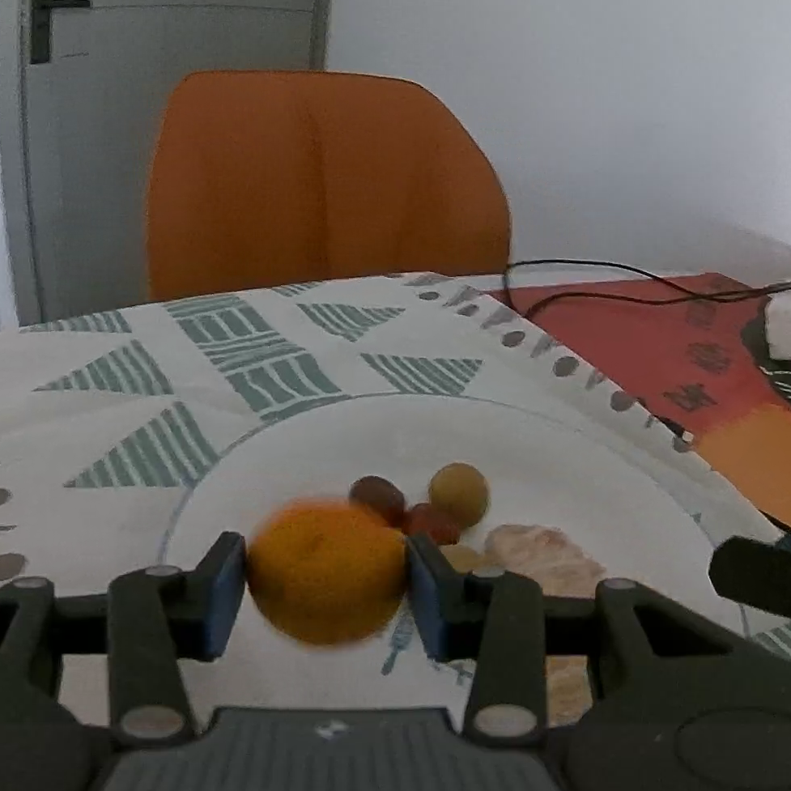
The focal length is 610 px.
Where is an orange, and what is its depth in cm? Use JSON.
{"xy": [325, 565], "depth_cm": 12.8}
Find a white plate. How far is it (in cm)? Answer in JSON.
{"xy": [549, 474], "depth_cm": 25.0}
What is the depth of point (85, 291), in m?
1.511
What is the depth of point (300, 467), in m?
0.239
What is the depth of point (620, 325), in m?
0.475
